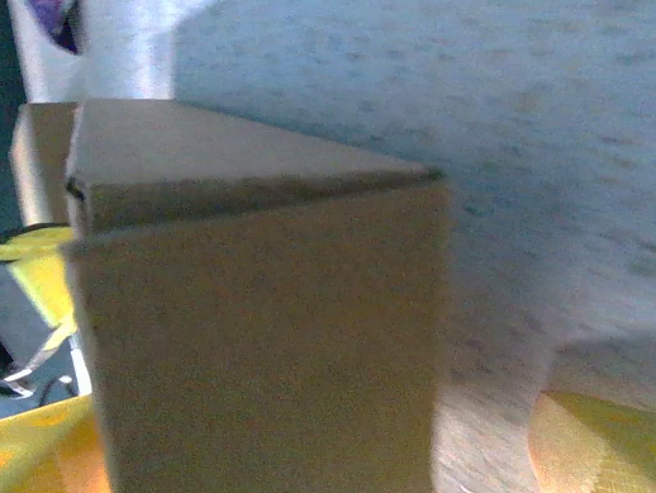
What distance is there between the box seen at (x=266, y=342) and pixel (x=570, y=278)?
5.5 cm
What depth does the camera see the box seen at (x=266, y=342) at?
7.8 cm
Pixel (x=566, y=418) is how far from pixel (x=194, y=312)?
6.2 cm
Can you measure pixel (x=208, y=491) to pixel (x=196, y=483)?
0.3 cm
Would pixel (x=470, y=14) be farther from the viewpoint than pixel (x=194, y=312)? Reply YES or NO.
YES
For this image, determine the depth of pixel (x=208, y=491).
7.9 cm
